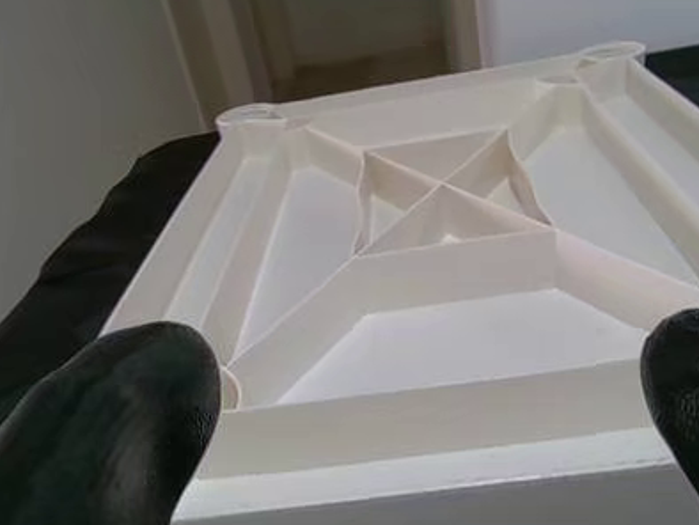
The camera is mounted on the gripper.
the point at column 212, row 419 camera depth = 10.0cm.
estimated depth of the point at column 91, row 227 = 49.4cm.
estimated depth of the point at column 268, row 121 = 52.5cm.
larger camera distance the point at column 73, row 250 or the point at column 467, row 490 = The point at column 73, row 250.
